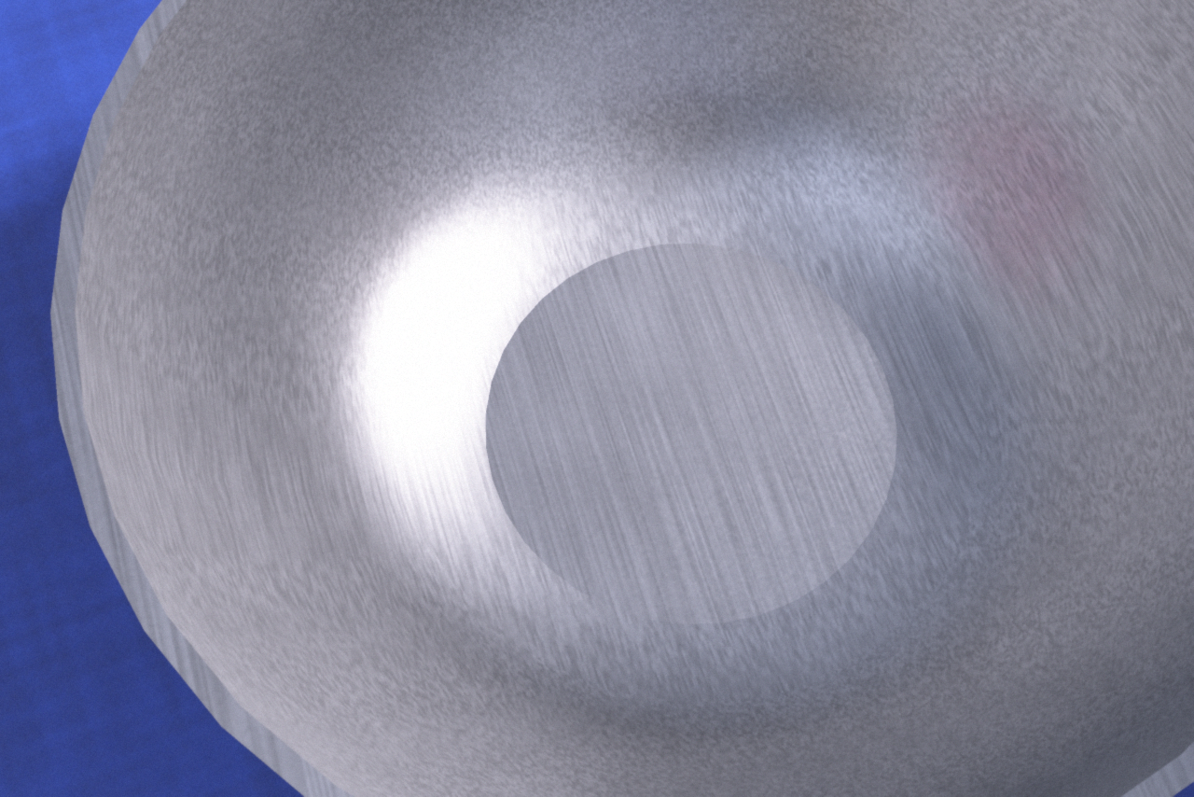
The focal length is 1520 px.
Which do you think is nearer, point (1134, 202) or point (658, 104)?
point (1134, 202)

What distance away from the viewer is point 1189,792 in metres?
0.232

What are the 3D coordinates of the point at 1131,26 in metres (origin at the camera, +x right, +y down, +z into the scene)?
(0.080, -0.056, 0.228)

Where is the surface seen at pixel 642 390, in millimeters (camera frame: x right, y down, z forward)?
(8, -1, 254)

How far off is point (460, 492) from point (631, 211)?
0.059m

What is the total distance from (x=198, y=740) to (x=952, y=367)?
0.135m

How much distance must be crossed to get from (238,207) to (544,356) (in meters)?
0.057

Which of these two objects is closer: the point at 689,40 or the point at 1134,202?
the point at 1134,202

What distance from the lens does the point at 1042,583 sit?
0.226 metres

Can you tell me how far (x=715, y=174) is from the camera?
0.876ft

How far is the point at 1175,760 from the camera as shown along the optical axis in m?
0.169

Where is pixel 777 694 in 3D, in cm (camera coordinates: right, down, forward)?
(2.7, 4.5, 23.0)

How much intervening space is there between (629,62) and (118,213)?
0.313 ft

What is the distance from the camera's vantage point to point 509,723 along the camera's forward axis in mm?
218

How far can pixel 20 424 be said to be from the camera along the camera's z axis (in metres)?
0.255

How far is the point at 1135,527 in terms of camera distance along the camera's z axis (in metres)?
0.220

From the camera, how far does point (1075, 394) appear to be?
0.239 metres

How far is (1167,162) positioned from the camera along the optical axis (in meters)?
0.229

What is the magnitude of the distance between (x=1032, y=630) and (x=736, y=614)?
0.045m

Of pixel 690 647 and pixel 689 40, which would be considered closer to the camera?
pixel 690 647

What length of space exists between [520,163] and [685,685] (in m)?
0.093
